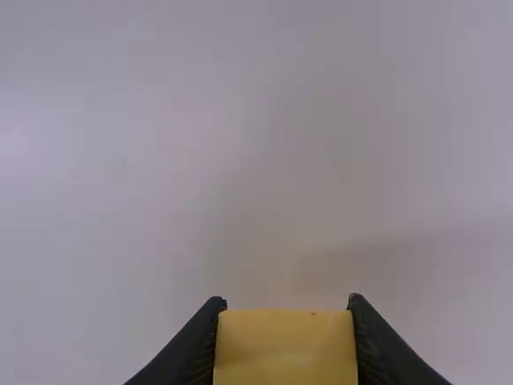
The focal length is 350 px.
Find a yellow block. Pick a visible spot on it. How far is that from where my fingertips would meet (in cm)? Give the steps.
Where the fingertips would meet: pixel (286, 314), depth ≈ 9.5 cm
Yellow block: pixel (271, 351), depth ≈ 7.5 cm
Forward = object depth - fingertip depth = 7.5 - 9.5 = -2.0 cm
Right of the fingertips ≈ -0.3 cm
Down from the fingertips ≈ 0.1 cm
Total distance = √(forward² + right² + down²) = √((-2.0)² + (-0.3)² + 0.1²) = 2.0 cm
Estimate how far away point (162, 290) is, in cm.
11.9
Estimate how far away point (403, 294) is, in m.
0.117
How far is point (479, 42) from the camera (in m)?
0.099
